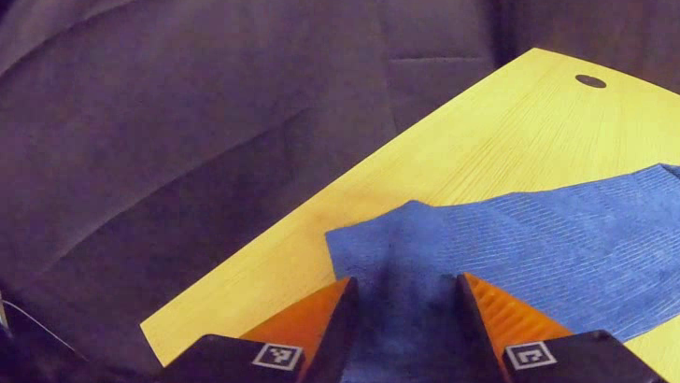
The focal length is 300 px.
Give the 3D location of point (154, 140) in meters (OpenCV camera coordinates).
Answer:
(-0.342, -0.098, 0.460)

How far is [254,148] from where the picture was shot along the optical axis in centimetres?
58.3

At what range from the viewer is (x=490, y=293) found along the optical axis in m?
0.116

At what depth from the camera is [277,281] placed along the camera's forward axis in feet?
0.609

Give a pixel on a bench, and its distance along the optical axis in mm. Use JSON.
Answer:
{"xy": [497, 137], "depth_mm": 255}

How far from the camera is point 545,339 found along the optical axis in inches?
2.88

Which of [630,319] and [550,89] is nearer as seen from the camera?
[630,319]

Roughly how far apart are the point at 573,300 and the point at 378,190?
0.165m

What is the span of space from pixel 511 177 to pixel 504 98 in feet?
0.553

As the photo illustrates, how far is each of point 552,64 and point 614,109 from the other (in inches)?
7.25

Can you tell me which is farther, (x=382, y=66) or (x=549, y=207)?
(x=382, y=66)

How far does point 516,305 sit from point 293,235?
155 millimetres

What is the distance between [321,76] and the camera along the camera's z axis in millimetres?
576

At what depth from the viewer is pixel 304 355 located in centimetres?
8.3

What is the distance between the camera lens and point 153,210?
50.6 cm

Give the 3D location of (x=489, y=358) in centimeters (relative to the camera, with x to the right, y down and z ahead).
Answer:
(4.5, 6.3, 7.4)

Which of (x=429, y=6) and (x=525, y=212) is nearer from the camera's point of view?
(x=525, y=212)

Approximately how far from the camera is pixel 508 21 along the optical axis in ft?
1.480
